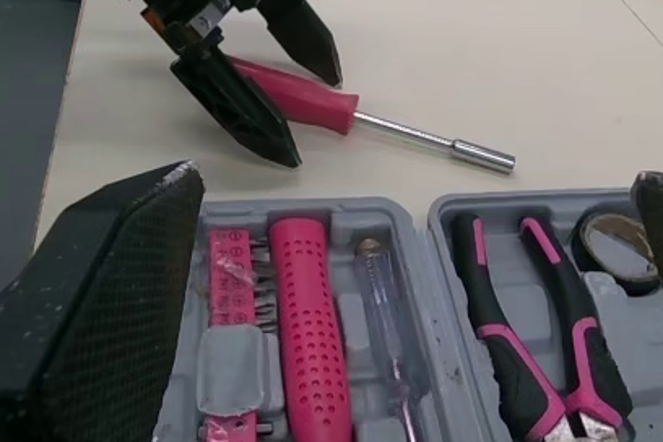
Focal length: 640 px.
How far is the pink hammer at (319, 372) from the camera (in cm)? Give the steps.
Physical span: about 2.2 cm
Edges: (282, 377), (345, 369)
Span in pixels = sqrt((345 - 282)^2 + (377 - 369)^2) = 64 px
Depth = focal length * physical span / span in pixels = 640 * 2.2 / 64 = 22.0 cm
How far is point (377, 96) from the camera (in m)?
0.364
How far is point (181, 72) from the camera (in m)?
0.286
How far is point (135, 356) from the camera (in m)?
0.071
